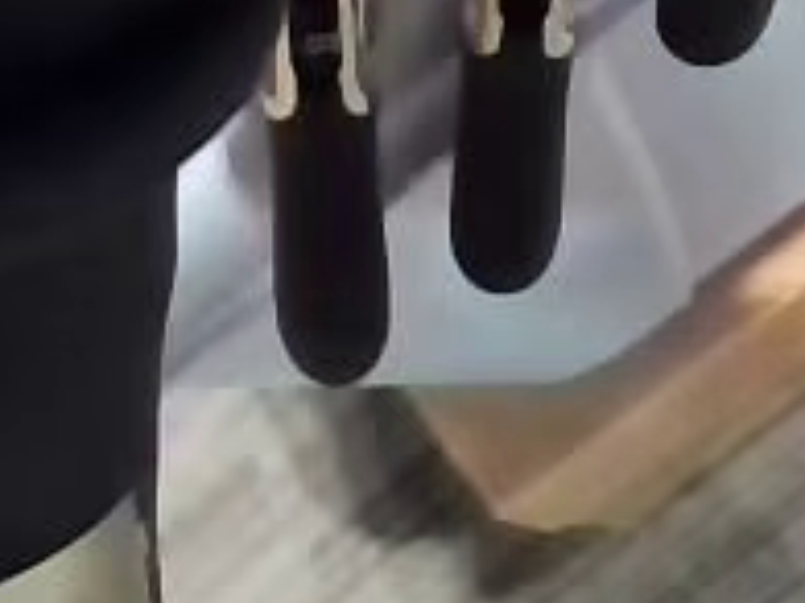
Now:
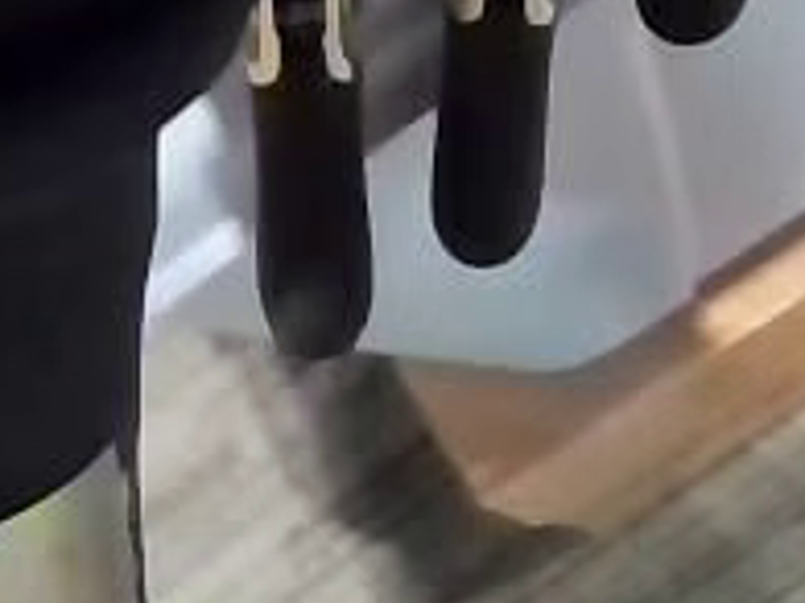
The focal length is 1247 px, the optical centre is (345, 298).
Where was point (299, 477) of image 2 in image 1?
[320, 487]
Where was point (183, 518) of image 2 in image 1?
[207, 536]
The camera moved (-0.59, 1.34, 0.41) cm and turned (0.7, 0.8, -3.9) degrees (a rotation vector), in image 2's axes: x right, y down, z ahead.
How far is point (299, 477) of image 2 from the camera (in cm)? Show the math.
Match in image 1: (320, 487)
Lens distortion: small
Without the rotation = (320, 487) rotated by (-0.7, -0.8, 3.9) degrees = (289, 500)
Shift in y = 500 - 477 = 23 px
Pixels from centre = 500 - 298 = 202 px
Depth = (focal length · move down - pixels from centre · move ahead) / shift = (1247 · 1.34 - 202 · 0.41) / 23 = (1670.98 - 82.82) / 23 = 1588.16 / 23 = 69.1 cm
